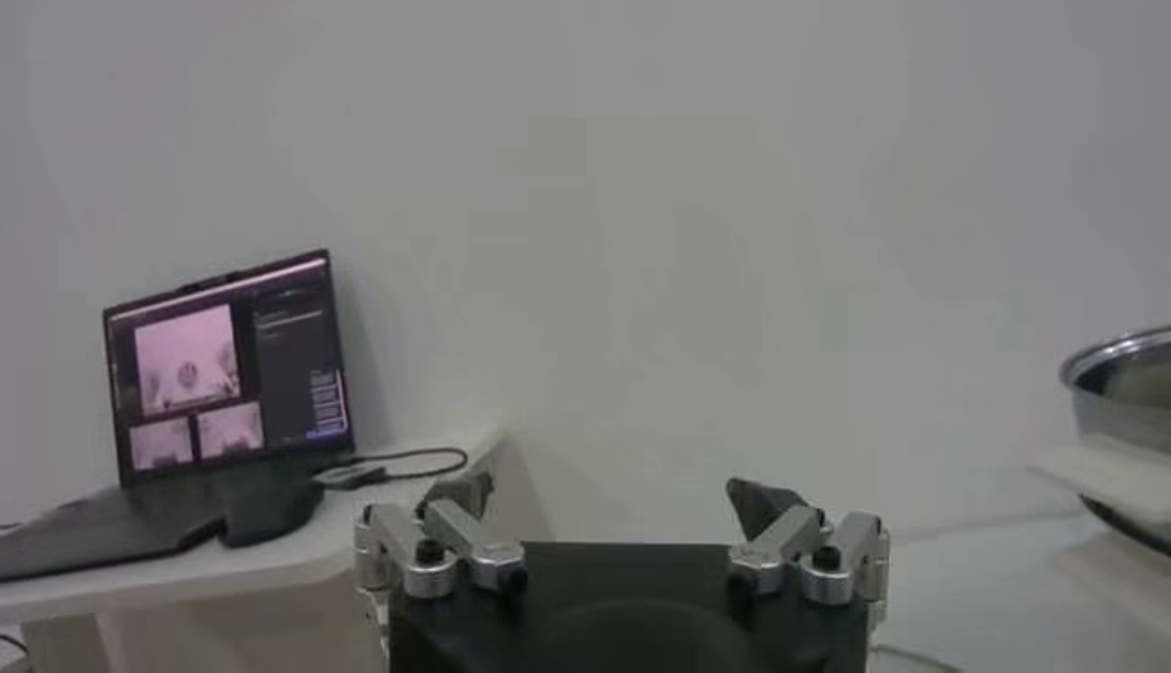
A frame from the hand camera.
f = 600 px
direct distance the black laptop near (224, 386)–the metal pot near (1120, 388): 917 millimeters
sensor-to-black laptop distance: 782 millimeters
